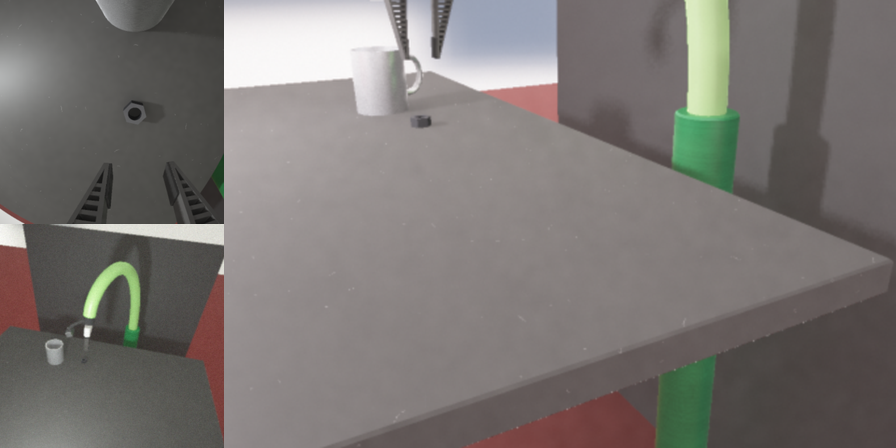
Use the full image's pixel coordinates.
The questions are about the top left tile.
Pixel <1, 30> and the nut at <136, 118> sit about 29 centimetres from each other.
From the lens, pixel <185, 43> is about 14 centimetres away.
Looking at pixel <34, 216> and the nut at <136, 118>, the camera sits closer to the nut at <136, 118>.
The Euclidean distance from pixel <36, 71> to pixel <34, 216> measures 55 centimetres.
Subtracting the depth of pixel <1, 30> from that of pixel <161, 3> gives -9 centimetres.
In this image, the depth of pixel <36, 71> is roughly 18 centimetres.
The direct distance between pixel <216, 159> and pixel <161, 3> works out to 25 centimetres.
